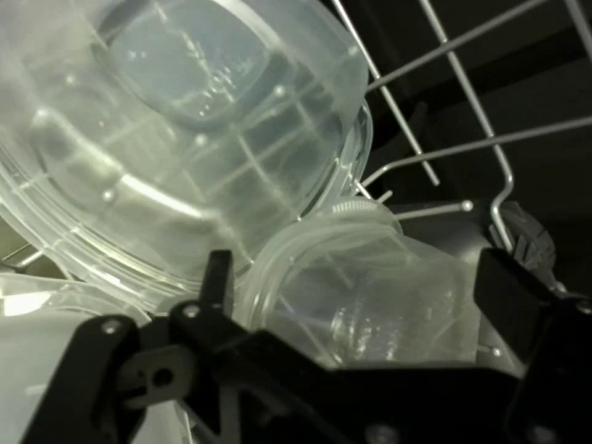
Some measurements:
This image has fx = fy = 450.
the spot at pixel (134, 354) depth value (cm) = 10.5
distance from camera to the spot at pixel (277, 405) (cm) = 8.0
distance camera to the spot at pixel (501, 327) (cm) = 14.8
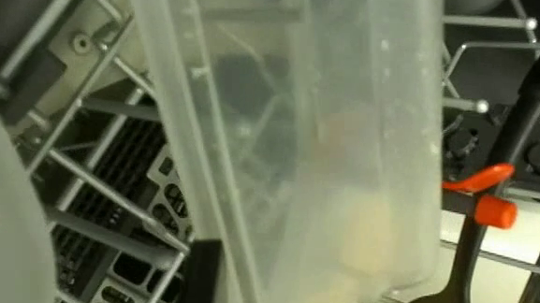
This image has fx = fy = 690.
the spot at pixel (72, 56) depth value (cm) = 23.2
distance from camera to the spot at pixel (482, 72) (cm) = 39.0
distance camera to the spot at pixel (23, 7) (cm) = 20.8
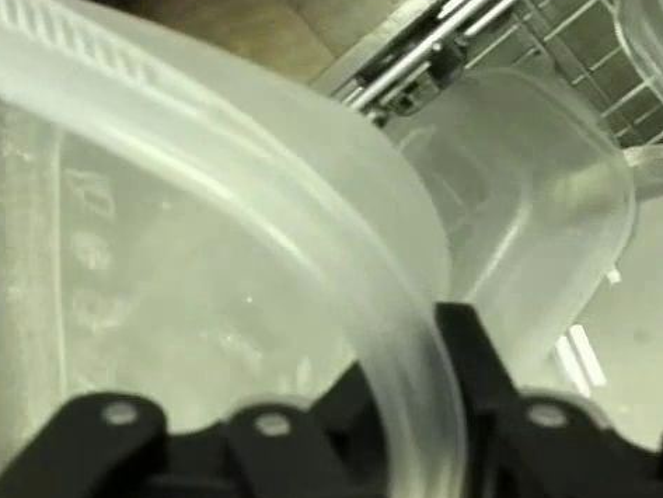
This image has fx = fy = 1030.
the spot at pixel (637, 428) depth value (cm) = 53.1
distance from camera to the spot at pixel (454, 114) (cm) = 52.7
distance camera to the spot at pixel (237, 467) (cm) = 11.5
